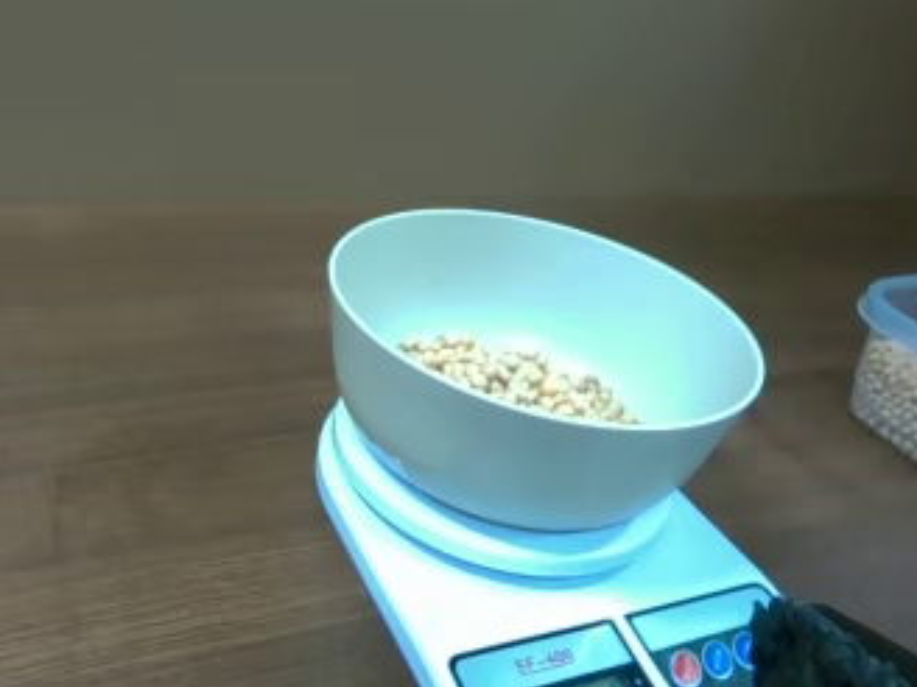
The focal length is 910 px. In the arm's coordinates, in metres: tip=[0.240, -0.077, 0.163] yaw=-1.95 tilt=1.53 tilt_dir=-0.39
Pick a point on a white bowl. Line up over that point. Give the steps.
White bowl: at (501, 277)
Going straight down, the gripper lands: below the picture
Error right in the picture ≈ 0.083 m
Error up in the picture ≈ 0.316 m
Picture right, in the arm's axes = (cos(yaw), sin(yaw)) = (cos(-1.95), sin(-1.95)) = (-0.370, -0.929)
Picture up, in the arm's axes = (-sin(yaw), cos(yaw)) = (0.929, -0.370)
Move = error right × picture right + error up × picture up = 0.083 × (-0.370, -0.929) + 0.316 × (0.929, -0.370) = (0.263, -0.194) m
Target = tip + move = (0.240, -0.077) + (0.263, -0.194) = (0.503, -0.271) m
Distance to move = √(0.263² + (-0.194)²) = 0.327 m
Already lined up (within 0.02 m)? 0.327 ≥ 0.02, so no
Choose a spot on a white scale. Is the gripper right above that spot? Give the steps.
White scale: at (568, 629)
Going straight down, the gripper lands: below the picture
Error right in the picture ≈ 0.097 m
Error up in the picture ≈ 0.156 m
Picture right, in the arm's axes = (cos(yaw), sin(yaw)) = (cos(-1.95), sin(-1.95)) = (-0.370, -0.929)
Picture up, in the arm's axes = (-sin(yaw), cos(yaw)) = (0.929, -0.370)
Move = error right × picture right + error up × picture up = 0.097 × (-0.370, -0.929) + 0.156 × (0.929, -0.370) = (0.109, -0.148) m
Target = tip + move = (0.240, -0.077) + (0.109, -0.148) = (0.349, -0.225) m
Distance to move = √(0.109² + (-0.148)²) = 0.184 m
Lined up (within 0.02 m)? 0.184 ≥ 0.02, so no
